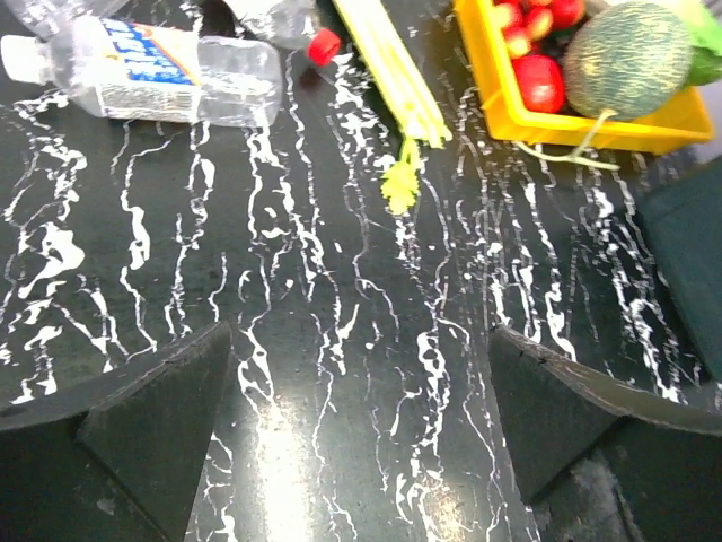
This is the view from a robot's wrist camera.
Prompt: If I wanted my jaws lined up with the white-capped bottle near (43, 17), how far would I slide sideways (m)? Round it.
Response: Roughly 0.27 meters left.

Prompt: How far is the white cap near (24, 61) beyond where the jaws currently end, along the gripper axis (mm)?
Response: That'd be 234 millimeters.

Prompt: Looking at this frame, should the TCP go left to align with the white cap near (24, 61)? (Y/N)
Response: Y

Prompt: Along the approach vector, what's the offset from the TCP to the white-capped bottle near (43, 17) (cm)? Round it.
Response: Still 32 centimeters.

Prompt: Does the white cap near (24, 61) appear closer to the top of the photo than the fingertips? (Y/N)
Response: Y.

